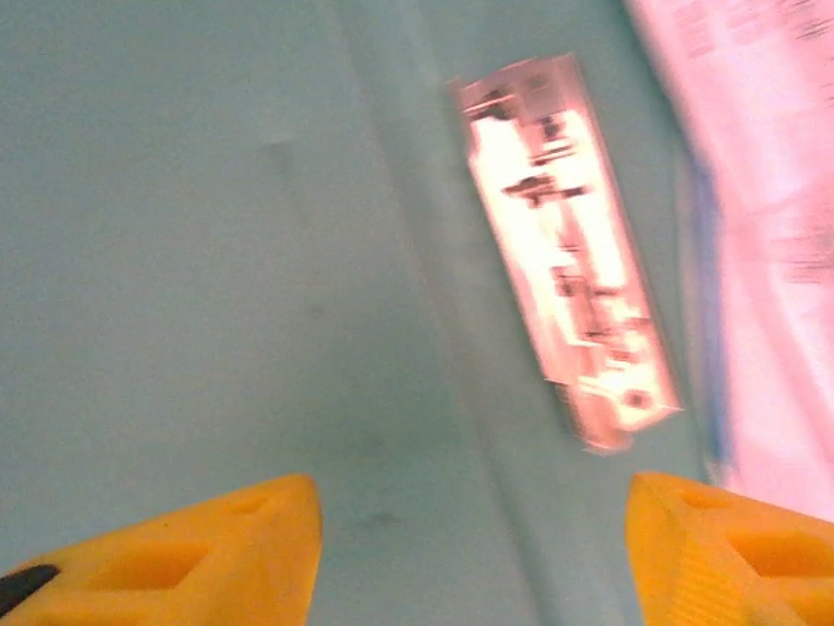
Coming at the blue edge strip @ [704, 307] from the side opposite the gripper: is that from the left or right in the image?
right
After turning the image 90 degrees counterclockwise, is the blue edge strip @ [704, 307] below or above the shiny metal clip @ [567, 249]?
above
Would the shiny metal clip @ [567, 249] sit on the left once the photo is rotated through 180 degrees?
yes
